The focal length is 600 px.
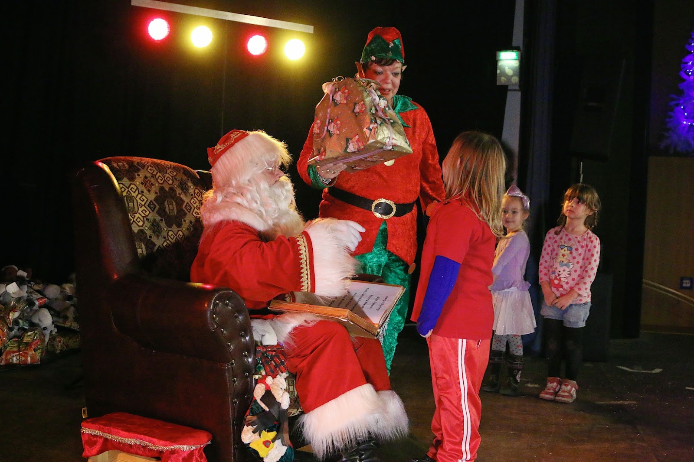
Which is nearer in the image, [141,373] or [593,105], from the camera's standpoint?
[141,373]

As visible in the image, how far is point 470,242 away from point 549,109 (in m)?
2.93

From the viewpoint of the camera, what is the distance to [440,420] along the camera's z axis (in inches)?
85.3

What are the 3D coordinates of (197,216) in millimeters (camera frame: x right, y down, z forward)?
(-637, -60, 2549)

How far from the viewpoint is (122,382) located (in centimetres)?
209

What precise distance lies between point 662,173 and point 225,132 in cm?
399

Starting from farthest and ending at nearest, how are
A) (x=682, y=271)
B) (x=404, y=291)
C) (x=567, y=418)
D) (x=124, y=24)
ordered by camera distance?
(x=682, y=271) > (x=124, y=24) > (x=567, y=418) > (x=404, y=291)

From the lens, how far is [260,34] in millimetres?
4555

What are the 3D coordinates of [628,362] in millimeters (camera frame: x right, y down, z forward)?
(1997, 933, 4250)

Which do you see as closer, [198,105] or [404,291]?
[404,291]

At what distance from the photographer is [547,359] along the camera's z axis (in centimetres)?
363

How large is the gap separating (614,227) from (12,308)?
4.51m

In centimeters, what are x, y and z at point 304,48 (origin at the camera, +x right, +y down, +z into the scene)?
(-33, -139, 457)

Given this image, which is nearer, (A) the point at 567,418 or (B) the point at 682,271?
(A) the point at 567,418

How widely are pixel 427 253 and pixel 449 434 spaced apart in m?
0.64

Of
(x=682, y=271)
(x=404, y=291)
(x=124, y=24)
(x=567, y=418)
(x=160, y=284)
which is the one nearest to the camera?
(x=160, y=284)

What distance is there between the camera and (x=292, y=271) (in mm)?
2010

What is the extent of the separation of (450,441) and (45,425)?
71.3 inches

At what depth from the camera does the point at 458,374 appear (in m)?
2.13

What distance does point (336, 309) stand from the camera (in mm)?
1894

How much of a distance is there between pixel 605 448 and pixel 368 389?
1.25 meters

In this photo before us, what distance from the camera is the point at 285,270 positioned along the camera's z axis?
6.57 ft

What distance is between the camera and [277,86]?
4.70 m
